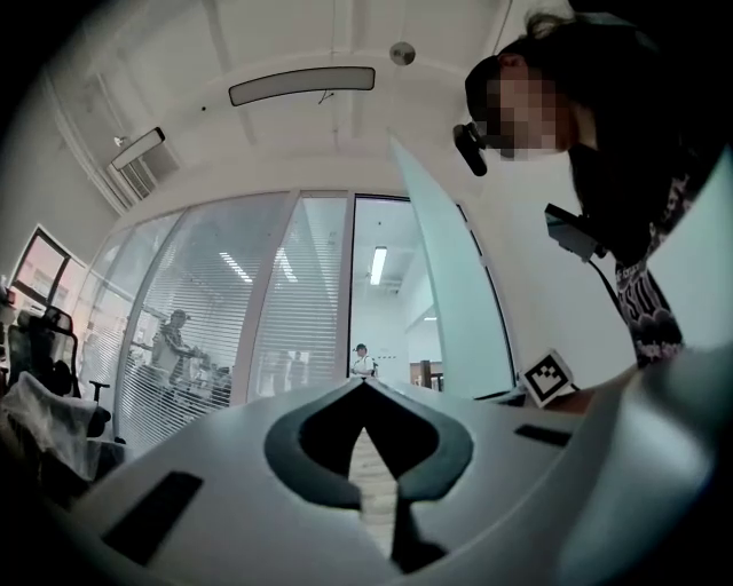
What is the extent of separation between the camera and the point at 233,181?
1.300m

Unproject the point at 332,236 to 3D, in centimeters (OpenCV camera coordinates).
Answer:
(-20.3, -34.8, 102.7)

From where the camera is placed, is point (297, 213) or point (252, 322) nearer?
point (252, 322)

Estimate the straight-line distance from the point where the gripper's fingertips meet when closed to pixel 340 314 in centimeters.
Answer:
71.4

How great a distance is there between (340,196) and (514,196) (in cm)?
133.4

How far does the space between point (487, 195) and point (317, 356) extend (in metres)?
1.834

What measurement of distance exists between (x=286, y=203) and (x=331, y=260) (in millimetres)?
657

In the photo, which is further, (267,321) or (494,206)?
(494,206)

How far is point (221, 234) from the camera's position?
1.002 meters

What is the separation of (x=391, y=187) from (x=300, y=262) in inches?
38.00

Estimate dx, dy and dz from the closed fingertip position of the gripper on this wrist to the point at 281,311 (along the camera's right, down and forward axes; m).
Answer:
(-0.426, 0.042, 0.694)

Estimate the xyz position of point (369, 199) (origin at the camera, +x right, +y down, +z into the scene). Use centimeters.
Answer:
(2.8, -71.0, 122.4)

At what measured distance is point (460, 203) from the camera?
1.284m

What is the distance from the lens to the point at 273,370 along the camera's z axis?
27.03 inches

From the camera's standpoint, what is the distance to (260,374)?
0.670 meters

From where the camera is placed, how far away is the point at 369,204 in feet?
3.979

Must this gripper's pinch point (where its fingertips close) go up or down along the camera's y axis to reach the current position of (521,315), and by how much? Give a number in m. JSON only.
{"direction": "down", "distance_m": 0.087}

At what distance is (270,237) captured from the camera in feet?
3.260

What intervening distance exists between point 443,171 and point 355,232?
130.6 cm

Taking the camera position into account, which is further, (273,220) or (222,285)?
(273,220)

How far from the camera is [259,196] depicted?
46.55 inches

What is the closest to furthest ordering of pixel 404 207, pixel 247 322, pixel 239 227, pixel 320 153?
1. pixel 247 322
2. pixel 239 227
3. pixel 404 207
4. pixel 320 153

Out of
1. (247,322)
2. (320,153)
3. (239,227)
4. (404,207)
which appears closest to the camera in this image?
(247,322)

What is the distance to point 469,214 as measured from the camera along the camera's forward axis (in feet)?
4.020

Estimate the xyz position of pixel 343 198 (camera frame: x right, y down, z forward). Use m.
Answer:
(-0.170, -0.709, 1.201)

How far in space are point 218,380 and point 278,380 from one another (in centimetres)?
32.8

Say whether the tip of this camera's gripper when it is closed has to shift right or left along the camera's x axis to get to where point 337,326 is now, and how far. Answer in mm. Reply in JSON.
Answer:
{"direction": "left", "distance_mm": 139}
